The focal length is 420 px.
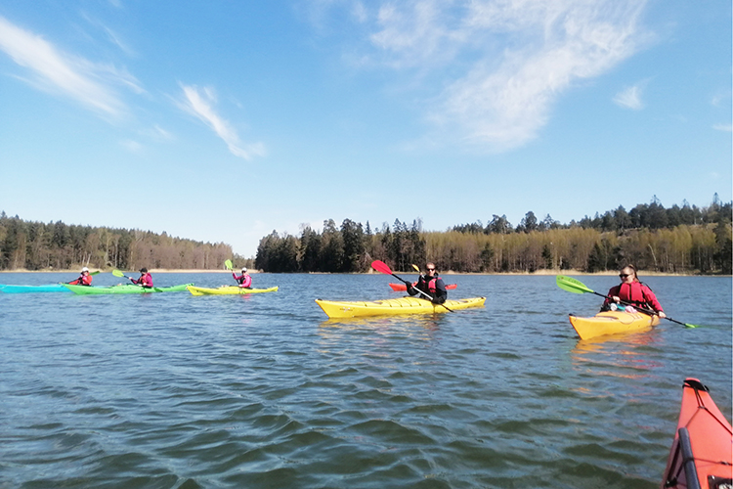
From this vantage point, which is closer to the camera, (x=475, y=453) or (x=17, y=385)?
(x=475, y=453)

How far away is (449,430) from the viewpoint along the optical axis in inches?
165

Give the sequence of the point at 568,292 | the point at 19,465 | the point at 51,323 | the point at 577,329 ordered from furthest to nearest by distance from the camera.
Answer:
the point at 568,292
the point at 51,323
the point at 577,329
the point at 19,465

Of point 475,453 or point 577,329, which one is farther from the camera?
point 577,329

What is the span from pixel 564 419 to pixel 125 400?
5.07 metres

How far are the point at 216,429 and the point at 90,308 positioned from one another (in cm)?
1403

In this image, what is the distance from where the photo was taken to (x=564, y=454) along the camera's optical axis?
3676 millimetres

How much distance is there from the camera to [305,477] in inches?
129

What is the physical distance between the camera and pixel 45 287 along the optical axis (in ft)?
68.8

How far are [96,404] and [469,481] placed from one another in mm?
4287

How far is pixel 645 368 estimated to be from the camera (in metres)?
6.88

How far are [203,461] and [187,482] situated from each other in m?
0.34

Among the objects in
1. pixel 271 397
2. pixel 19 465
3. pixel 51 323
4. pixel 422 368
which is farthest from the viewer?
pixel 51 323

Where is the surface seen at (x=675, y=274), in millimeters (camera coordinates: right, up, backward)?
(49090, -4731, -66125)

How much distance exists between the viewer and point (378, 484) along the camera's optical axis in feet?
10.3

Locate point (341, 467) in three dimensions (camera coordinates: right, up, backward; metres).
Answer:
(-0.21, -1.84, -3.43)

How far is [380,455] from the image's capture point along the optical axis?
143 inches

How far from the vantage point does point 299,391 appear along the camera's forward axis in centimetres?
546

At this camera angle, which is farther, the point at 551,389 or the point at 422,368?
the point at 422,368

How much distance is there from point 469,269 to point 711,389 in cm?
7542

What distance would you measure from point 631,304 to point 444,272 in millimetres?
69259

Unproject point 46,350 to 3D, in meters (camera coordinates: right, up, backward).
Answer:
(-6.05, -2.00, -7.88)

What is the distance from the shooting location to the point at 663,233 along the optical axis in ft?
223
